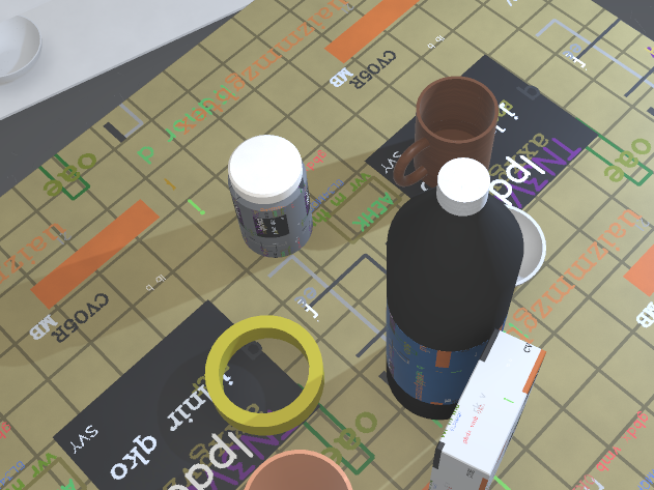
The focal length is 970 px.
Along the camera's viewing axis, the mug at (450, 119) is 0.926 m out.
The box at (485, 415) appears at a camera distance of 0.625 m.
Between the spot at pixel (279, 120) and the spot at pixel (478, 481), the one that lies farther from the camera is the spot at pixel (279, 120).
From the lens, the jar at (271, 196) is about 0.793 m away.
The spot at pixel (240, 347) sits 0.850 m from the camera.
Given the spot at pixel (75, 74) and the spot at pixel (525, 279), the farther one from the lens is the spot at pixel (75, 74).
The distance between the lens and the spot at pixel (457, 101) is 0.899 m.
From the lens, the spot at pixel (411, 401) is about 0.790 m away.
